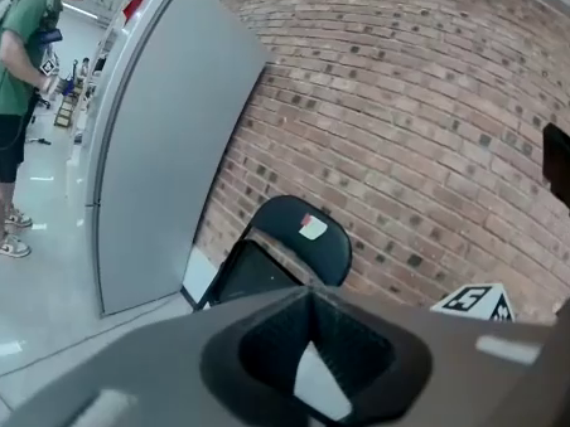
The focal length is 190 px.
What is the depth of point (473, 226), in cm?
48.6
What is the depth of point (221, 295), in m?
0.785
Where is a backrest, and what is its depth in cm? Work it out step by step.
Location: (290, 221)
Opposite edges: (295, 252), (325, 213)
Apparent size = √((325 − 295)² + (252 − 213)²) = 49 px
Real size ≈ 17.9 cm
Depth = focal length × real size ÷ apparent size = 190 × 17.9 ÷ 49 = 69.4 cm
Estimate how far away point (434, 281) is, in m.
0.531
